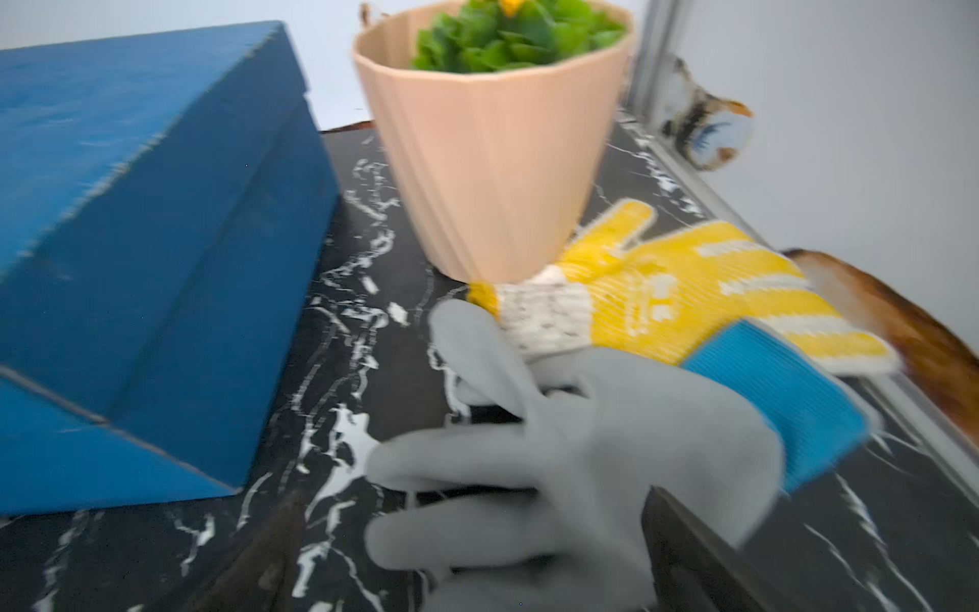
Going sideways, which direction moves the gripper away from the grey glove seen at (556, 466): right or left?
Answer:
Left.
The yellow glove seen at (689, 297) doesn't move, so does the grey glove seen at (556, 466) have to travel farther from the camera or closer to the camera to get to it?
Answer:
Farther.
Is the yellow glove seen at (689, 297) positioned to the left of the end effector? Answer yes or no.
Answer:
No.
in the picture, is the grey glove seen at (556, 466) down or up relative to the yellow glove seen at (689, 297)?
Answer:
Down.
